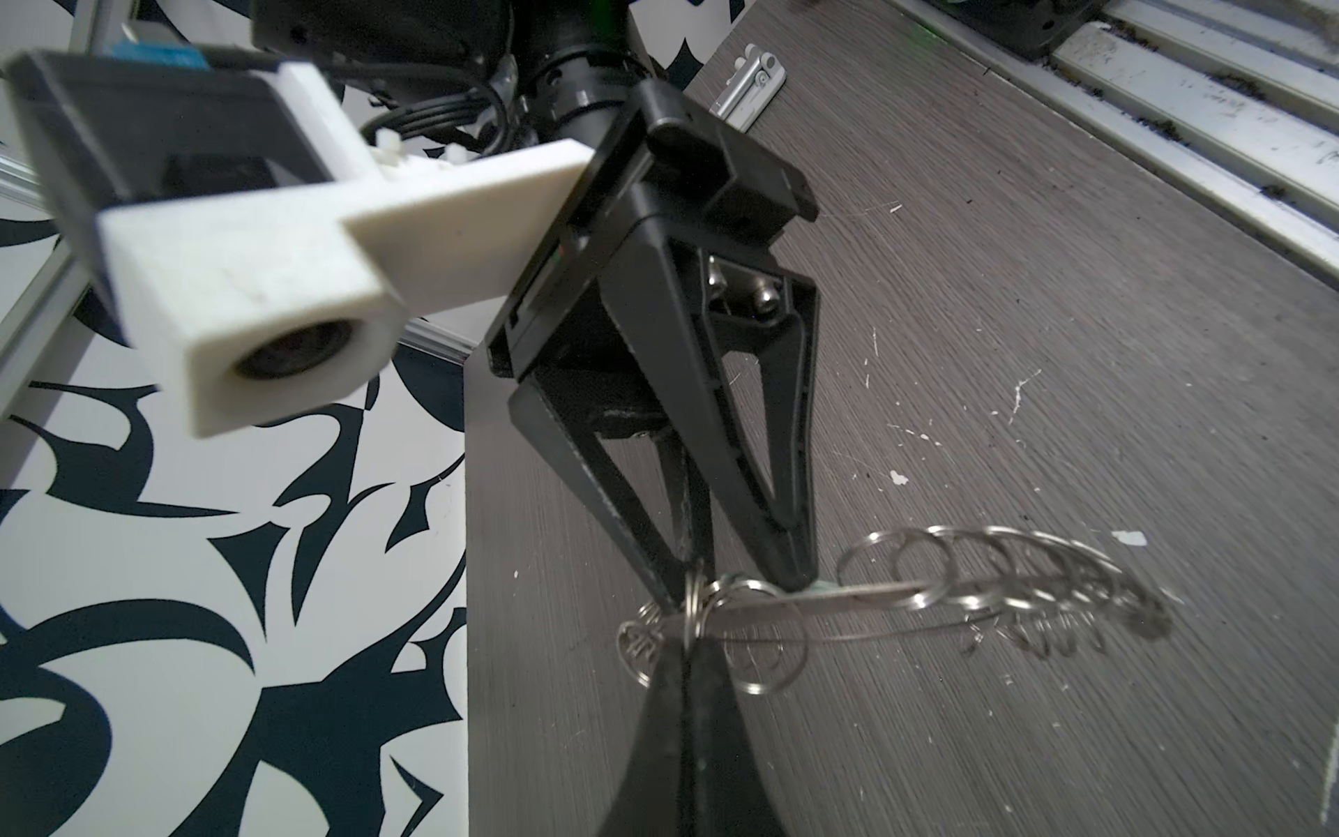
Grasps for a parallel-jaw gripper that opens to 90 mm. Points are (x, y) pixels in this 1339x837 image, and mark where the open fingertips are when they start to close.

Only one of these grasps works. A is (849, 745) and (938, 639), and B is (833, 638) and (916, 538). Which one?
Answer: B

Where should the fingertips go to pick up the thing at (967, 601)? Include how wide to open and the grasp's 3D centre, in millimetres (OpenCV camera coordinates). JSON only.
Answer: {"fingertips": [[882, 515], [898, 676]], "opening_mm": 49, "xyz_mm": [71, 63, 164]}

